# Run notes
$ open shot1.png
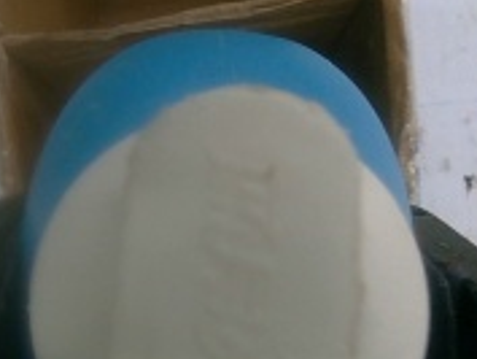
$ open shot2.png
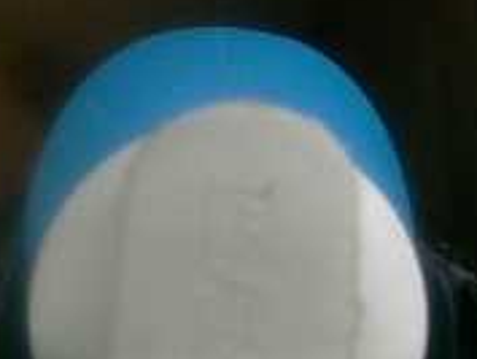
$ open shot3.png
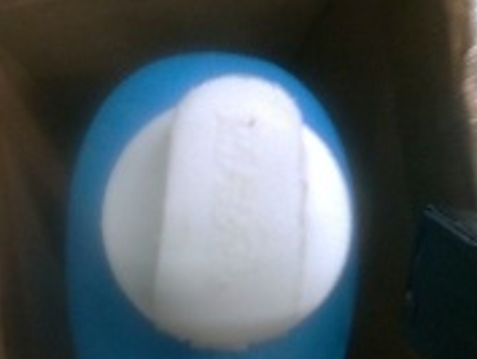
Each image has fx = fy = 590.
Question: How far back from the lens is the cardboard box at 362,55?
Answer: 15.2 centimetres

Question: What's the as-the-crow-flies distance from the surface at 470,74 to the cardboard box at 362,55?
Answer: 4.2 centimetres

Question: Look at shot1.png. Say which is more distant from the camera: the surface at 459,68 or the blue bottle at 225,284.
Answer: the surface at 459,68

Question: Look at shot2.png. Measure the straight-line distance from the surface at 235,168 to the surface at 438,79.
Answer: 6.0 centimetres

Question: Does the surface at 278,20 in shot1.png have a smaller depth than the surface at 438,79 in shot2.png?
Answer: nope

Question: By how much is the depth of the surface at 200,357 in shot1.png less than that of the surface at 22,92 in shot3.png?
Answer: 8.7 centimetres

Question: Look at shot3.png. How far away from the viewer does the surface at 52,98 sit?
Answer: 17.6 centimetres

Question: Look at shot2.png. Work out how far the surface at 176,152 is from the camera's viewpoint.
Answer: 6.7 centimetres

